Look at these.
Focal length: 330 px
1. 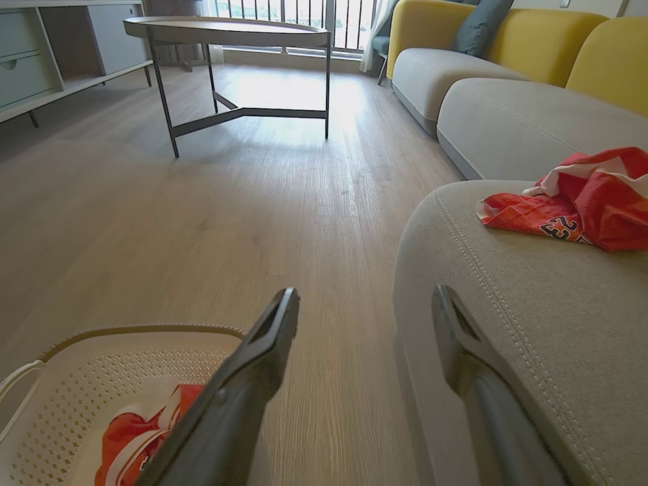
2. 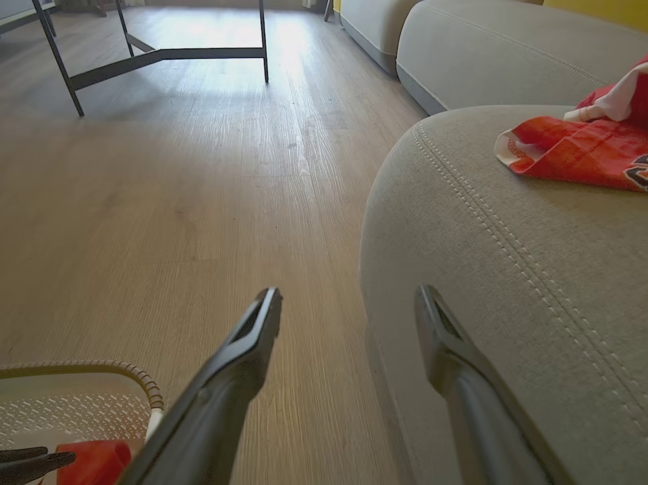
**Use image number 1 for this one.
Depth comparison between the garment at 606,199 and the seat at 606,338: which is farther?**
The garment.

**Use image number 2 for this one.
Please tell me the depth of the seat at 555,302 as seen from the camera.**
About 0.16 meters.

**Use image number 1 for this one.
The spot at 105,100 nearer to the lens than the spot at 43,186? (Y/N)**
N.

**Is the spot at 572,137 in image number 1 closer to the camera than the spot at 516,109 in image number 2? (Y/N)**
N.

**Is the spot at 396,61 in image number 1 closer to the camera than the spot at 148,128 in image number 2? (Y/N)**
N.

